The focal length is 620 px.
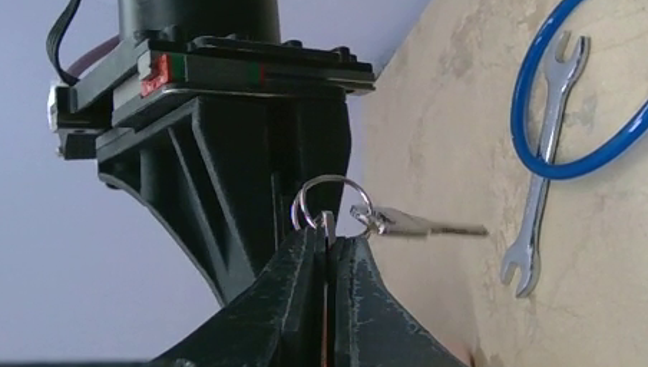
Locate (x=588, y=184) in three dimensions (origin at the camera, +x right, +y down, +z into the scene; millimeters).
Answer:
(200, 0, 453)

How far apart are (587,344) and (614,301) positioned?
3.9 centimetres

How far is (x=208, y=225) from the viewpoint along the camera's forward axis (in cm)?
19.4

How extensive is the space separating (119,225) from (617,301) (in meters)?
0.592

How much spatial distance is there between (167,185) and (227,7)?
64 millimetres

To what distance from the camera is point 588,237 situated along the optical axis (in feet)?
1.454

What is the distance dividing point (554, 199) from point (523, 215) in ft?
0.106

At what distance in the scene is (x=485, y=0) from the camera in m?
0.677

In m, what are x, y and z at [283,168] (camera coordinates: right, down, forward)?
(-0.012, -0.005, 0.185)

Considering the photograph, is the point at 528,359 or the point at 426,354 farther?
the point at 528,359

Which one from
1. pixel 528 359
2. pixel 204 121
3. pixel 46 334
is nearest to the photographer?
pixel 204 121

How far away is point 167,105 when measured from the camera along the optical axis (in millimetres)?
180

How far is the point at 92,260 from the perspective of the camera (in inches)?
29.90

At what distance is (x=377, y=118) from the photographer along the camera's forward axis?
93.0 centimetres

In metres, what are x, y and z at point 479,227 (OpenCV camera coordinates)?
(0.150, 0.042, 0.587)

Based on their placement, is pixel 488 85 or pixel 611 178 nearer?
pixel 611 178

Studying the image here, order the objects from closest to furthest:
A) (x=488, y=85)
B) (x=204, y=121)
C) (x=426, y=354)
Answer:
(x=426, y=354), (x=204, y=121), (x=488, y=85)

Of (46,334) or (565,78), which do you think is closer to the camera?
(565,78)

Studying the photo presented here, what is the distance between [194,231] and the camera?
0.209 m

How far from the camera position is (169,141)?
0.202 meters

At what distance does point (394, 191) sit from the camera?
80.6cm

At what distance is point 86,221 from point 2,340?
0.522 feet

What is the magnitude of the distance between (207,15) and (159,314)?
0.615m
